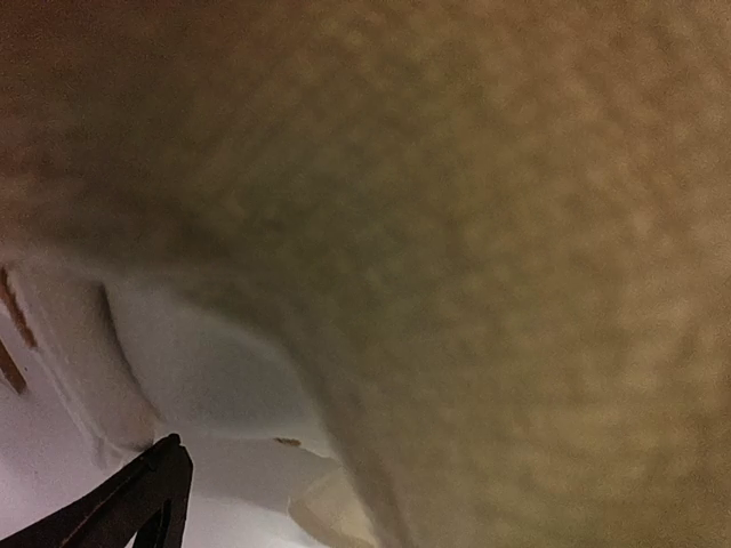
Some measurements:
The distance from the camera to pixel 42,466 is 20.1 cm.
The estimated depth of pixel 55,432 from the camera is 22.4 cm.
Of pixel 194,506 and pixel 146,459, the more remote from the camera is pixel 194,506.
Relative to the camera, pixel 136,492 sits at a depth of 7.0 cm.
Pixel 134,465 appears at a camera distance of 7.4 cm.
